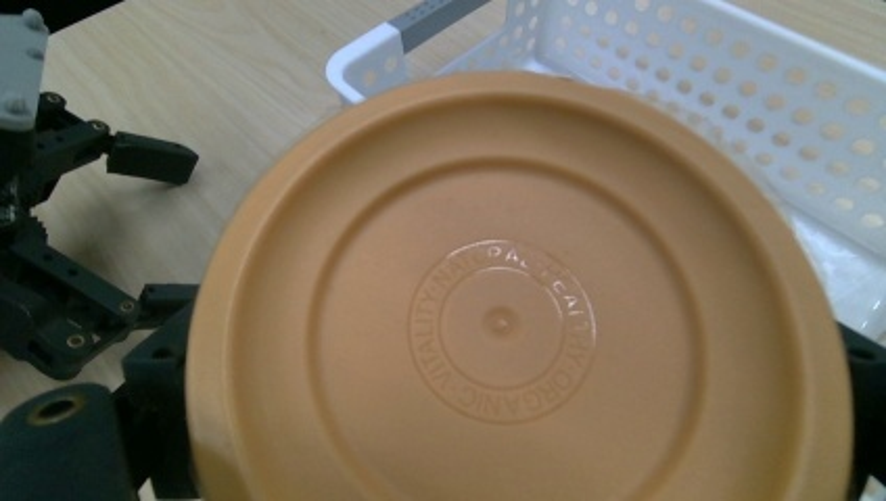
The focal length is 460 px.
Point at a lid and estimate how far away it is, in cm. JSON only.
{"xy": [513, 316], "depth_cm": 7.4}
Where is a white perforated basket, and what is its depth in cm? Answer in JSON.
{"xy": [780, 99], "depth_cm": 22.4}
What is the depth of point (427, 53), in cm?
32.4
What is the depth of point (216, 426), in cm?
6.1
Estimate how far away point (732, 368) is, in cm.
6.8
